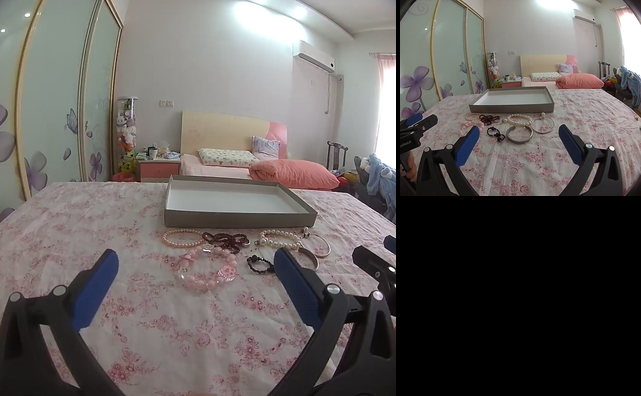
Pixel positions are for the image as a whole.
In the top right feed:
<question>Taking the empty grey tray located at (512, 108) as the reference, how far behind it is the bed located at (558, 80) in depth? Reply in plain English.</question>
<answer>My estimate is 1.19m.</answer>
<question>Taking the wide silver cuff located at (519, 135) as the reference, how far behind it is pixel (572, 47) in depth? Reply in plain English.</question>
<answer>My estimate is 1.81m.</answer>
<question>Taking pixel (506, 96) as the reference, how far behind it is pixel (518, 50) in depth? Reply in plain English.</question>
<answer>My estimate is 1.68m.</answer>
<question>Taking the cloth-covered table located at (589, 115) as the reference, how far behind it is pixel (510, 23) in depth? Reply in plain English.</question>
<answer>My estimate is 1.62m.</answer>
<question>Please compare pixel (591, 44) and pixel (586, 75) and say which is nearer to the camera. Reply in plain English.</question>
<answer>Looks like pixel (586, 75).</answer>
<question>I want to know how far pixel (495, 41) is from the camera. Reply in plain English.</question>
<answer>About 2.08m from the camera.</answer>
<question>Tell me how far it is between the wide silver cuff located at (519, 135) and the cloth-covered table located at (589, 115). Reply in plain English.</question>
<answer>Just about 0.25m.</answer>
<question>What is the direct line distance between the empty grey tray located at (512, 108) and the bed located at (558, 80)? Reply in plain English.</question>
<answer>~1.41m</answer>
